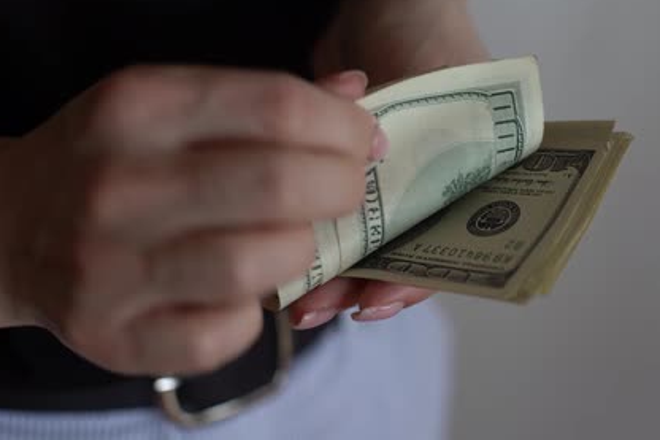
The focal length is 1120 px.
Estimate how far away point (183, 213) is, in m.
0.264
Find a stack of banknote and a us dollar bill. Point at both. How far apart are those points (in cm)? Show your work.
Stack of banknote: at (470, 188), depth ~ 38.2 cm
Us dollar bill: at (510, 223), depth ~ 36.4 cm
Offset in the image plane ~ 1.6 cm
Depth offset = 38.2 - 36.4 = 1.8 cm
Distance = sqrt(offset in the image plane**2 + depth offset**2) = sqrt(1.6**2 + 1.8**2) = 2.4 cm
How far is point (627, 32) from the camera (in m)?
0.572
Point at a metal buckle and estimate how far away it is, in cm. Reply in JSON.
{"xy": [235, 404], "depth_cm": 43.6}
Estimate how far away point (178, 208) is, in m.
0.264
